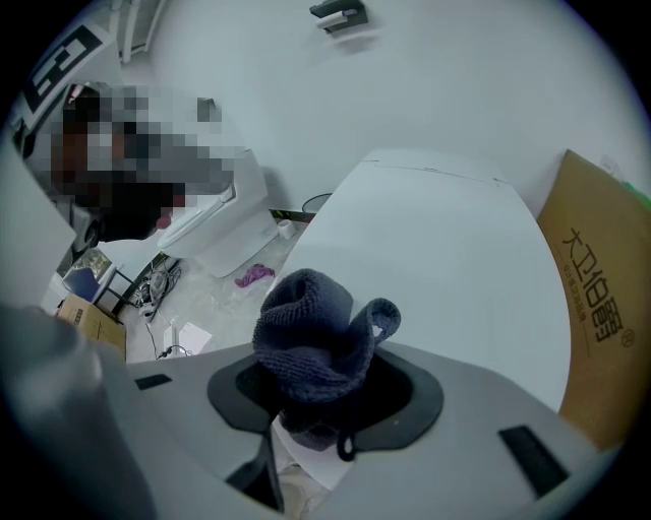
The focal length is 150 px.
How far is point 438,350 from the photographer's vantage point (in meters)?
0.09

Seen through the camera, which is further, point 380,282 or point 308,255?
point 308,255

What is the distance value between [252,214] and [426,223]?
0.99 metres

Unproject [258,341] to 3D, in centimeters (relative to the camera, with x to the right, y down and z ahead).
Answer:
(-3.2, 3.9, 6.6)

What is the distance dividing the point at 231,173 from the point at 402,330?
95.2 centimetres

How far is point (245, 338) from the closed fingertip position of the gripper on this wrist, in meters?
0.71

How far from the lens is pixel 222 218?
28.95 inches

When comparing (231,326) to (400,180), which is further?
(231,326)

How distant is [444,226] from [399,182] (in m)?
0.14

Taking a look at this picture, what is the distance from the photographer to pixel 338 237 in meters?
0.20

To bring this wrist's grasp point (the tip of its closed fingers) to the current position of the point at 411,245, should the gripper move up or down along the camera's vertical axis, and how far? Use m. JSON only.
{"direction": "up", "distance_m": 0.071}

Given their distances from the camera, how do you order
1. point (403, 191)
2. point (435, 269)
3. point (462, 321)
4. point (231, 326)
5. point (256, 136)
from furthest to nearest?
point (256, 136)
point (231, 326)
point (403, 191)
point (435, 269)
point (462, 321)

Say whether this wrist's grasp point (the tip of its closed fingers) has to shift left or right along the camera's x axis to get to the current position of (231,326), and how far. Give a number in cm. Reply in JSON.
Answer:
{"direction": "left", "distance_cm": 47.5}

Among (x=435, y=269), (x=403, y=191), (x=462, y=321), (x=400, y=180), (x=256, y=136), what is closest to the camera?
(x=462, y=321)

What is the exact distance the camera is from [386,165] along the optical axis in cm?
33.2

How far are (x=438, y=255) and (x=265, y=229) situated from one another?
106.7 centimetres

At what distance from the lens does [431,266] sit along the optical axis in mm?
142

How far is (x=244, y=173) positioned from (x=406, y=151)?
2.597ft

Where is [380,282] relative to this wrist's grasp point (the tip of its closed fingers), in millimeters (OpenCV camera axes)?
(60, -32, 38)

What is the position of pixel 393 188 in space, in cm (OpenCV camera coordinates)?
(12.1, -13.3, 25.2)

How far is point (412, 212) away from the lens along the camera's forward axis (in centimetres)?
20.0

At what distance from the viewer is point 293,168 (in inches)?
32.78

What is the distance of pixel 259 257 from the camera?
0.98 m

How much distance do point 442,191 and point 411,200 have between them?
77 mm

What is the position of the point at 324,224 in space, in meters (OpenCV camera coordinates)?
(-0.002, -0.053, 0.220)

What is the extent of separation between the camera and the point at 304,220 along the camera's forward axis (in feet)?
3.73

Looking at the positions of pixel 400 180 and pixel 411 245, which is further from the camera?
pixel 400 180
